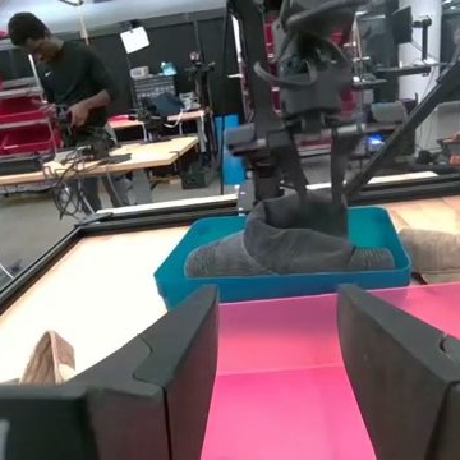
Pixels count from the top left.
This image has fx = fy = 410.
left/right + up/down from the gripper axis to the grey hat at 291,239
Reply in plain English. The gripper should go 4cm right and 10cm down.
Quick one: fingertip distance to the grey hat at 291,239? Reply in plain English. Something like 33cm.
